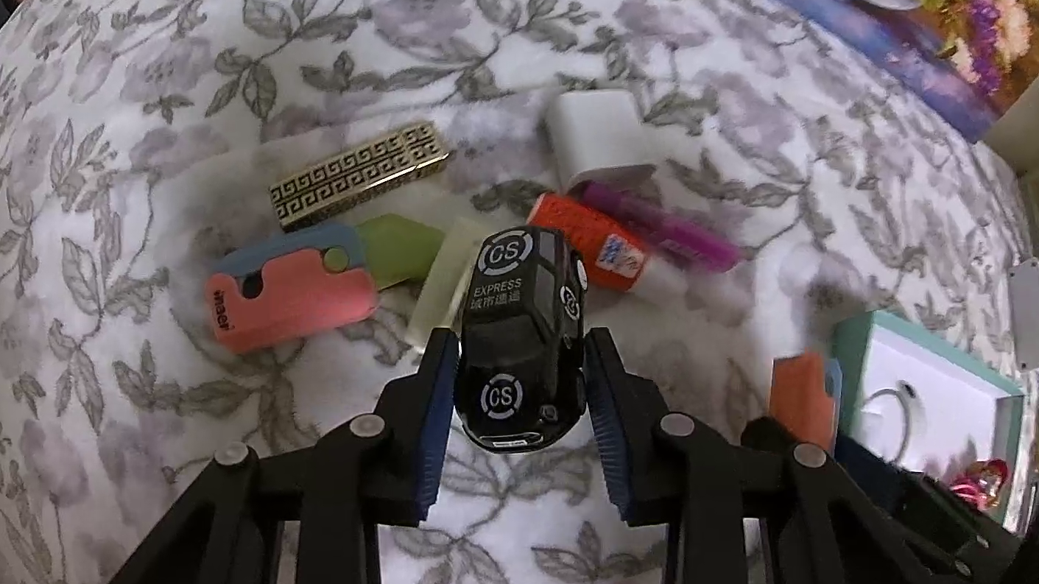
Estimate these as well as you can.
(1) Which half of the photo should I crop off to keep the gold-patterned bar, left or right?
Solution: right
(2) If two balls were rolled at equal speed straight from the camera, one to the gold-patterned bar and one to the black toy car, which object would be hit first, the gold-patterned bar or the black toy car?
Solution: the black toy car
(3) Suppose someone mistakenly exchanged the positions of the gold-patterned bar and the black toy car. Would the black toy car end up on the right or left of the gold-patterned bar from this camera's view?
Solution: left
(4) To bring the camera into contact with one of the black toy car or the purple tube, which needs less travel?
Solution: the black toy car
